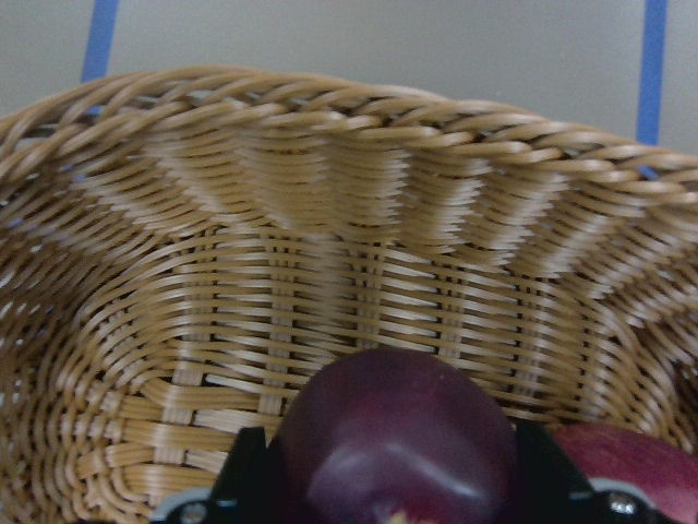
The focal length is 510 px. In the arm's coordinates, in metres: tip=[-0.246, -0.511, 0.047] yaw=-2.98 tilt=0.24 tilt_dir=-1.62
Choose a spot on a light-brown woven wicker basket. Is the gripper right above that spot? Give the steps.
Light-brown woven wicker basket: at (221, 229)
Spot straight below the gripper: (388, 444)
Error right in the picture ≈ -0.058 m
Error up in the picture ≈ 0.074 m
Picture right, in the arm's axes = (cos(yaw), sin(yaw)) = (cos(-2.98), sin(-2.98)) = (-0.987, -0.161)
Picture up, in the arm's axes = (-sin(yaw), cos(yaw)) = (0.161, -0.987)
Move = error right · picture right + error up · picture up = -0.058 · (-0.987, -0.161) + 0.074 · (0.161, -0.987) = (0.069, -0.064) m
New position = tip + move = (-0.246, -0.511) + (0.069, -0.064) = (-0.177, -0.575) m
Distance to move = √(0.069² + (-0.064)²) = 0.094 m
Lined up (within 0.02 m)? 0.094 ≥ 0.02, so no
